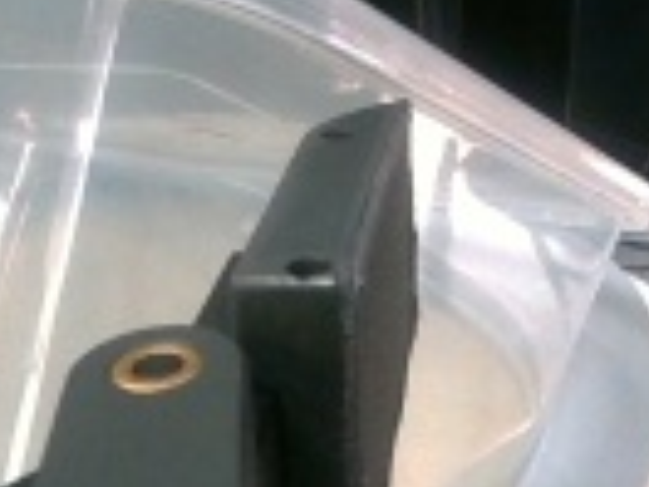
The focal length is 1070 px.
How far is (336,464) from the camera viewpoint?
77 millimetres

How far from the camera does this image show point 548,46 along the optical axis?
5.570 feet

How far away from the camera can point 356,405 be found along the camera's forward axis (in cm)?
7.6

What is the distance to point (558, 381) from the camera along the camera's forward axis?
17.3cm

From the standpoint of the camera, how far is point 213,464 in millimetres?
62

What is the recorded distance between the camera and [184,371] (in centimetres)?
7.0

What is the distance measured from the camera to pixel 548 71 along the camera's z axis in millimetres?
1721
